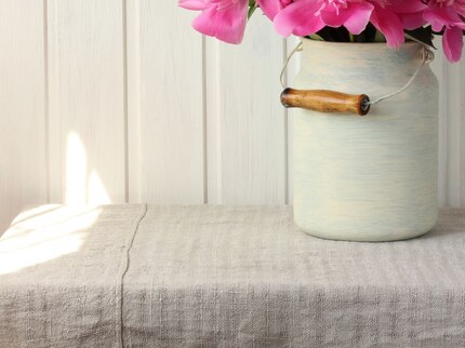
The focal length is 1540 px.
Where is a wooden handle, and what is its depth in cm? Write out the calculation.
Location: (324, 101)
Edges: (280, 96), (368, 105)
Size in the image = √((368 − 280)² + (105 − 96)²) = 88 px
True size ≈ 10.2 cm
Depth = focal length × true size / size in the image = 1540 × 10.2 / 88 = 178.5 cm
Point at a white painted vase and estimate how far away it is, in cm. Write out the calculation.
Location: (368, 146)
Edges: (363, 239), (368, 44)
Size in the image = √((368 − 363)² + (239 − 44)²) = 195 px
True size ≈ 22.8 cm
Depth = focal length × true size / size in the image = 1540 × 22.8 / 195 = 180.1 cm
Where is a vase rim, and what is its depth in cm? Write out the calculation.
Location: (359, 44)
Edges: (301, 40), (424, 45)
Size in the image = √((424 − 301)² + (45 − 40)²) = 123 px
True size ≈ 14.3 cm
Depth = focal length × true size / size in the image = 1540 × 14.3 / 123 = 179.0 cm
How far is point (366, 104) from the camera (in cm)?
176.9
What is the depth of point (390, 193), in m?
1.804
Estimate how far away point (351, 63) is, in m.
1.783
